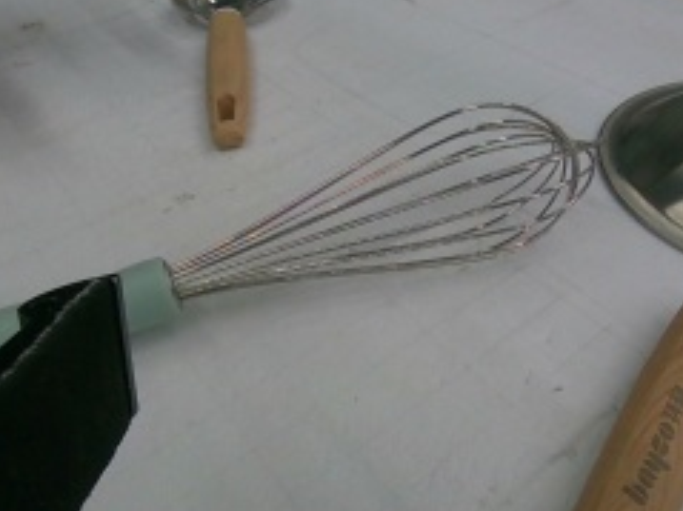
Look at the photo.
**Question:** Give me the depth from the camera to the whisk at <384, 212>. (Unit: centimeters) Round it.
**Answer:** 26 cm.

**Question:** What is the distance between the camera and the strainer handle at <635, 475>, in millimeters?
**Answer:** 154 mm.

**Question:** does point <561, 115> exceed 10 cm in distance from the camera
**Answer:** Yes.

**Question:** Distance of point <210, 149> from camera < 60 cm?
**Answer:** Yes.

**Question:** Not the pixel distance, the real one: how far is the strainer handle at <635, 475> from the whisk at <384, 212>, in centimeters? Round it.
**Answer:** 14 cm.

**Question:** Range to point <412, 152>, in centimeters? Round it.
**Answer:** 29 cm.

